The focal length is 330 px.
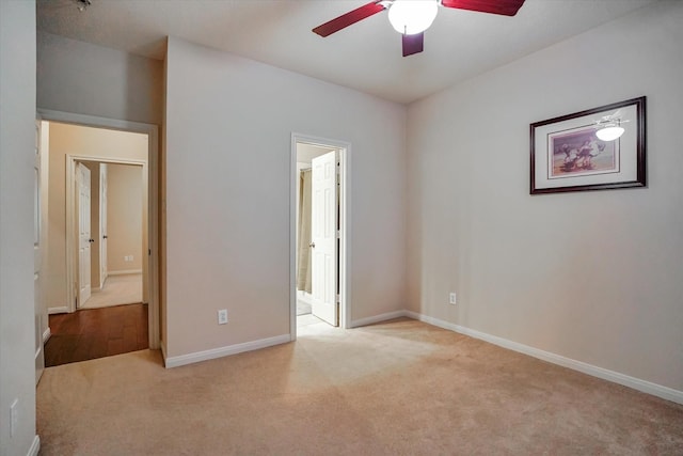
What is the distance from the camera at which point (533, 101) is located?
290 centimetres

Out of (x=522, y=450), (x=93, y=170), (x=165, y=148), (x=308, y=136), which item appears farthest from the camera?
(x=93, y=170)

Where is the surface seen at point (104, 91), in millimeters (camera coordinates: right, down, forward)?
(-2012, -1158, 2770)

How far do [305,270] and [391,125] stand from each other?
2.45m

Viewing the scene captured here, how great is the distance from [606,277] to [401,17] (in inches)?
93.4

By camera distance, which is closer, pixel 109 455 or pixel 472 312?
pixel 109 455

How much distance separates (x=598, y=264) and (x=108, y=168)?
28.7 feet

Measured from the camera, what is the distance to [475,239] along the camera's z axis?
3.36 metres

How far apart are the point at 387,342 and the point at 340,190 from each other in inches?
65.9

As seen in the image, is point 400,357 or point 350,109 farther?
point 350,109

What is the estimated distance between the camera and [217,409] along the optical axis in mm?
2057

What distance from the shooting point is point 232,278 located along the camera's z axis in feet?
9.67

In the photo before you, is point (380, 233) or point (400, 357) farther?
point (380, 233)

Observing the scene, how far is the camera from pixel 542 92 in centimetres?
283

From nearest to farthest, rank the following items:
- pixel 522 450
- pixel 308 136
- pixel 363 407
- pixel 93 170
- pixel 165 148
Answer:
1. pixel 522 450
2. pixel 363 407
3. pixel 165 148
4. pixel 308 136
5. pixel 93 170

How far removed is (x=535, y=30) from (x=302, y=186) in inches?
135

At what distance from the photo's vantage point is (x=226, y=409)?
2.06 meters

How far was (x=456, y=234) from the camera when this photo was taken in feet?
11.6

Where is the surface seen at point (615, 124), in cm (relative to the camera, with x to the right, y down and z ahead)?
(203, -77, 243)

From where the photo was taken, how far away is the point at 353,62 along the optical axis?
3016mm

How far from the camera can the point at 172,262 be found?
268cm

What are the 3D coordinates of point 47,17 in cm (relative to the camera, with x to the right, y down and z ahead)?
(-211, -151, 235)

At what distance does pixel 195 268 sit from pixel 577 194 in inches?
126
